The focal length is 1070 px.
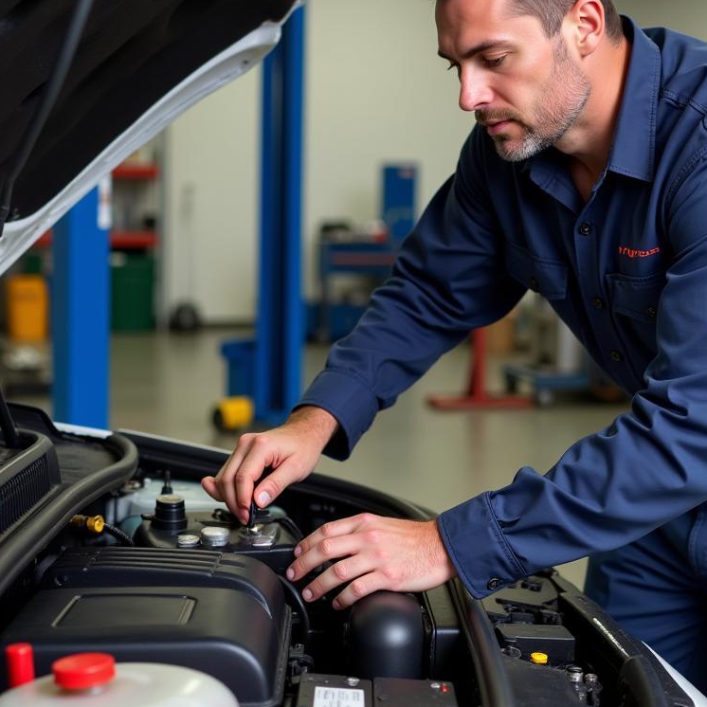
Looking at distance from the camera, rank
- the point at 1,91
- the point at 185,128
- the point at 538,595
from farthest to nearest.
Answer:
1. the point at 185,128
2. the point at 538,595
3. the point at 1,91

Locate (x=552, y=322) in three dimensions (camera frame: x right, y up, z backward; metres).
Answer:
(1.23, 0.19, -6.62)

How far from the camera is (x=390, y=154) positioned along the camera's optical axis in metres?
9.71

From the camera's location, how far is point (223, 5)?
4.67 ft

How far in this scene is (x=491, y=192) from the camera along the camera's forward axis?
1693mm

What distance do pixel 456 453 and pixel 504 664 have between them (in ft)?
12.8

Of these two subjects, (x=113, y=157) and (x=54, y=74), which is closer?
(x=54, y=74)

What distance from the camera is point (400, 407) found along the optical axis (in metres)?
6.21

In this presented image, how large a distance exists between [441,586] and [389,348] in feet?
1.62

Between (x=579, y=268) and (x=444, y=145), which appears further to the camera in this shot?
(x=444, y=145)

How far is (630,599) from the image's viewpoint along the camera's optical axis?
5.57ft

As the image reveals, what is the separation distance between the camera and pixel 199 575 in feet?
3.72

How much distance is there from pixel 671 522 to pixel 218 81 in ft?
3.20

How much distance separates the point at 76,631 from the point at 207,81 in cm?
92

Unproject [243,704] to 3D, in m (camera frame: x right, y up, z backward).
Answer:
(-0.10, -0.32, -0.99)

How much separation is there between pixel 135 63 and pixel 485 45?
46cm

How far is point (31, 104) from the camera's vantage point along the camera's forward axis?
1.27 metres

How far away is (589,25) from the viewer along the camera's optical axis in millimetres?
1391

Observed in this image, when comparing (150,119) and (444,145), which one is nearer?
(150,119)

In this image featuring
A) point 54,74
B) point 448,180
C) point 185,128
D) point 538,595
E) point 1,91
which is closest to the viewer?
point 54,74

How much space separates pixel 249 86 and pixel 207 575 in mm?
8480

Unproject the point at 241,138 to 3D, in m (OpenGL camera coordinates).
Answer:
(-0.99, 1.89, -9.29)

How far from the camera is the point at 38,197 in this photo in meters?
1.53
